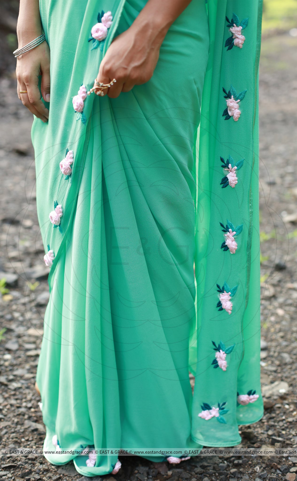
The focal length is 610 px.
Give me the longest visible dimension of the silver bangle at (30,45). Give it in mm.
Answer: My estimate is 64 millimeters.
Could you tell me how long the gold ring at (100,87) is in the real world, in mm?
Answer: That's around 51 millimeters.
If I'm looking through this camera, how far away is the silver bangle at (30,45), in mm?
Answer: 1092 millimeters from the camera.
